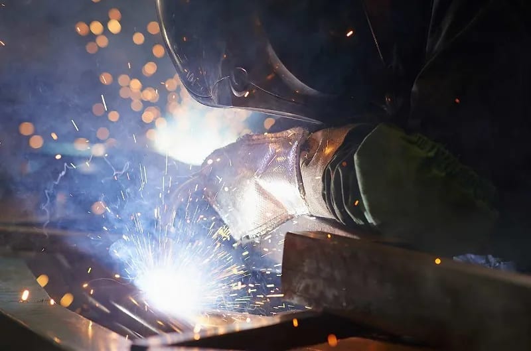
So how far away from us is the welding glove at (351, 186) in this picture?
about 712 millimetres
